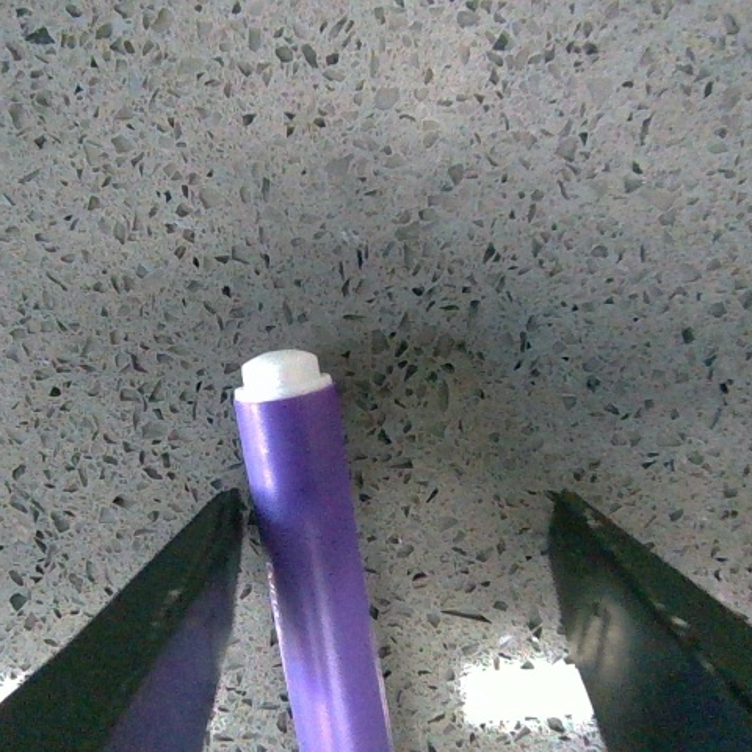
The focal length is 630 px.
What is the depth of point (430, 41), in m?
0.095
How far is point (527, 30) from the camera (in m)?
0.094
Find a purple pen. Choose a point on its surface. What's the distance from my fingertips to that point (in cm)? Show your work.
Where the fingertips would meet: pixel (385, 516), depth ~ 10.2 cm
Purple pen: pixel (287, 400), depth ~ 8.9 cm
Ahead = object depth - fingertip depth = 8.9 - 10.2 = -1.3 cm
Right of the fingertips ~ -1.5 cm
Down from the fingertips ~ -1.9 cm
Straight-line distance = sqrt(ahead**2 + right**2 + down**2) = sqrt((-1.3)**2 + (-1.5)**2 + (-1.9)**2) = 2.7 cm
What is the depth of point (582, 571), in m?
0.092
